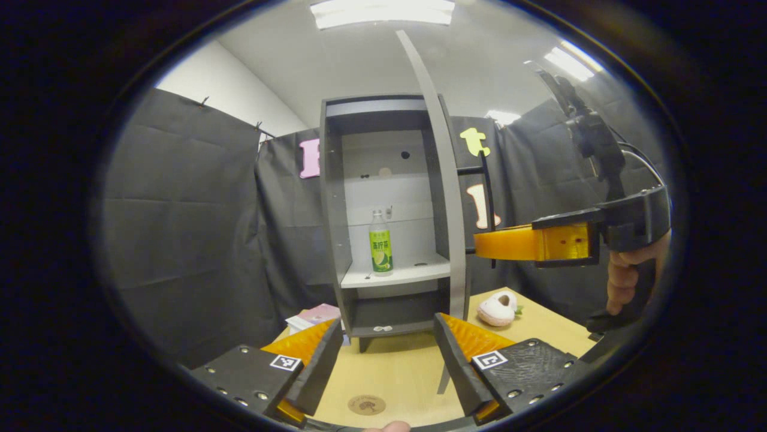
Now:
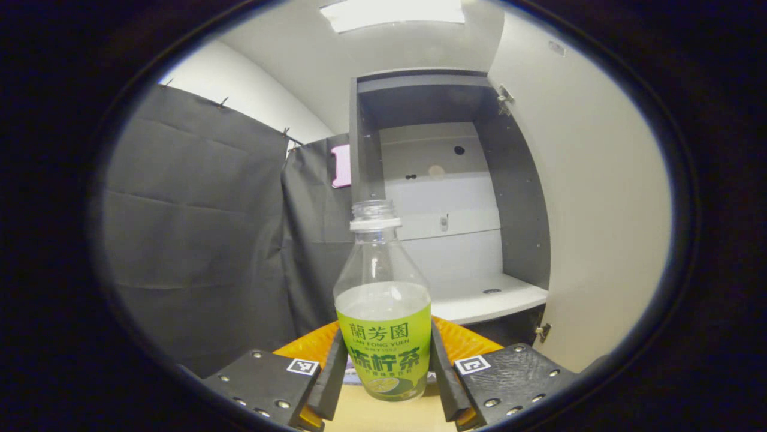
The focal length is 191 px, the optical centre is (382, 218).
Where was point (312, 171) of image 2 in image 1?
[282, 163]
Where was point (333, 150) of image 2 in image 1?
[301, 144]
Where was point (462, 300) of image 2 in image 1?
[398, 268]
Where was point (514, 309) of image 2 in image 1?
[434, 276]
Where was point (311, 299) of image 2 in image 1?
[285, 277]
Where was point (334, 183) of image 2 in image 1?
[302, 174]
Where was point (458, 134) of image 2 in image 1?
[405, 141]
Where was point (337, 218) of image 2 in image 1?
[305, 204]
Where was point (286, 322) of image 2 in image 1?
[266, 299]
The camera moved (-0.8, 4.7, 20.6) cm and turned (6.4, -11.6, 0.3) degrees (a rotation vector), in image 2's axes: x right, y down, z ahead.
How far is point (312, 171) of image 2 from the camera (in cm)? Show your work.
Match in image 1: (282, 163)
Lens distortion: too large to triangulate
Depth by eye ≈ 116.6 cm
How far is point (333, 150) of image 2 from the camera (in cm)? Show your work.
Match in image 1: (301, 144)
Lens distortion: too large to triangulate
Depth by eye ≈ 118.4 cm
